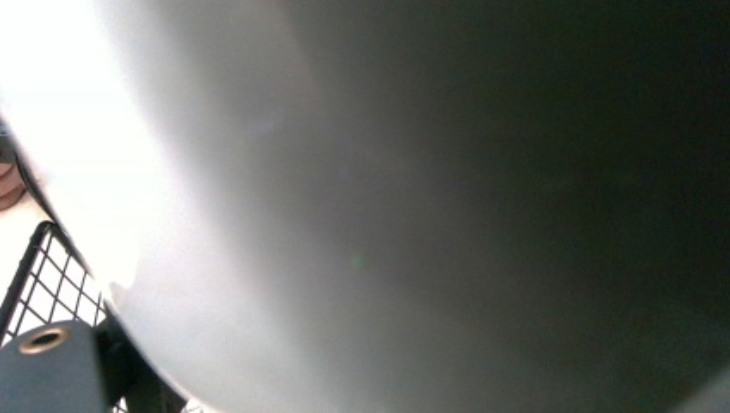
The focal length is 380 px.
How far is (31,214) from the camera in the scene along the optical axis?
0.313 metres
